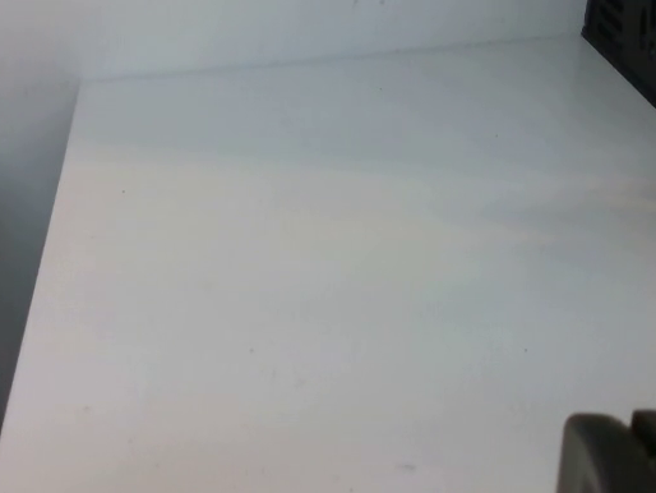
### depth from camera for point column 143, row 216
Roughly 43.7cm.

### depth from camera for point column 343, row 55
Roughly 59.2cm.

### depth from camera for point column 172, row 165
Roughly 47.9cm.

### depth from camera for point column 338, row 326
Roughly 36.3cm.

